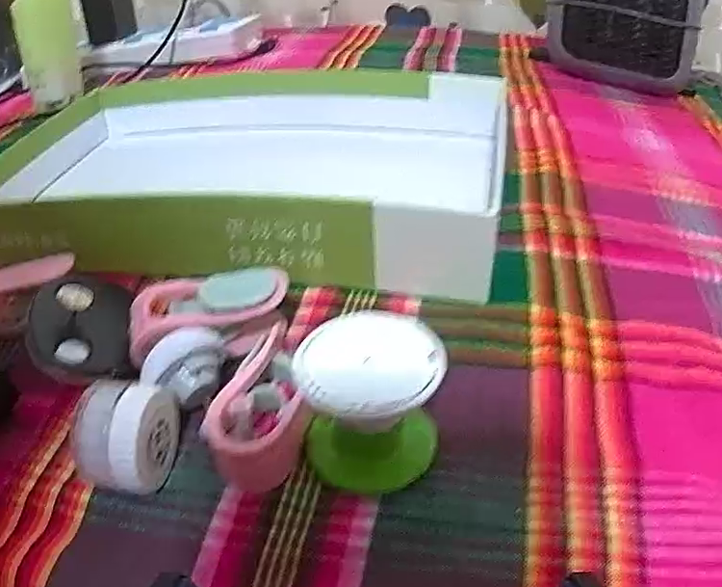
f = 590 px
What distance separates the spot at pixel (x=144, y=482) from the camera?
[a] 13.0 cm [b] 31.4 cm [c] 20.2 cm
[a]
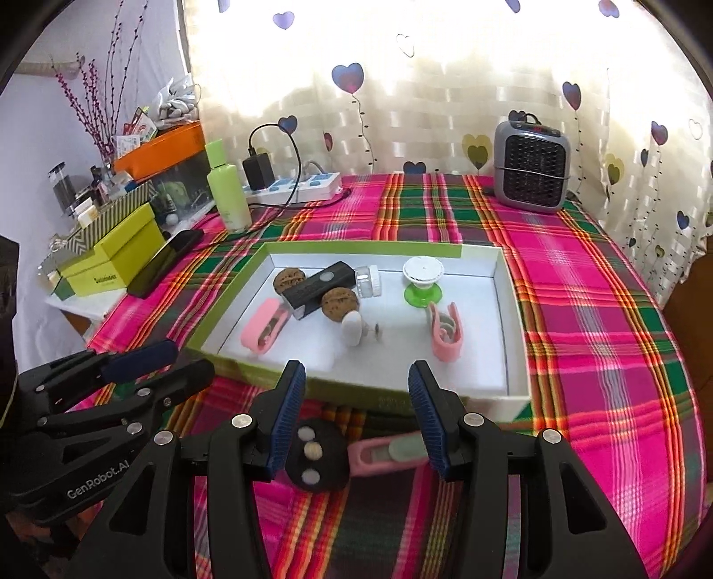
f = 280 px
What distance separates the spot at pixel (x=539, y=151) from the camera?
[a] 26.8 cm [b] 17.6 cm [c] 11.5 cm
[a]
